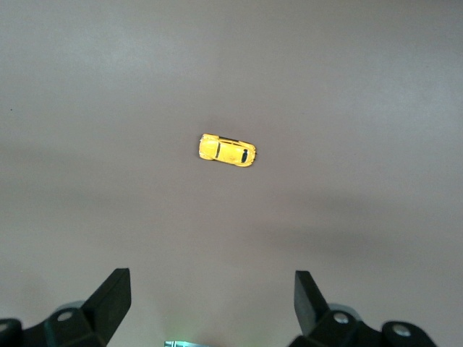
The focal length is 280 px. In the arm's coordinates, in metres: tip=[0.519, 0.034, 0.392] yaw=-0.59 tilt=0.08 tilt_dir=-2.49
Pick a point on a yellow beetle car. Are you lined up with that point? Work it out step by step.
Yellow beetle car: pixel (228, 151)
Spot straight below the gripper: (231, 166)
Gap right in the picture ≈ -0.003 m
Gap up in the picture ≈ 0.033 m
Picture right, in the arm's axes = (cos(yaw), sin(yaw)) = (cos(-0.59), sin(-0.59)) = (0.831, -0.556)
Picture up, in the arm's axes = (-sin(yaw), cos(yaw)) = (0.556, 0.831)
Move = gap right × picture right + gap up × picture up = -0.003 × (0.831, -0.556) + 0.033 × (0.556, 0.831) = (0.016, 0.029) m
New position = tip + move = (0.519, 0.034) + (0.016, 0.029) = (0.535, 0.063) m
Distance to move = √(0.016² + 0.029²) = 0.033 m
Lined up (within 0.02 m)? 0.033 ≥ 0.02, so no
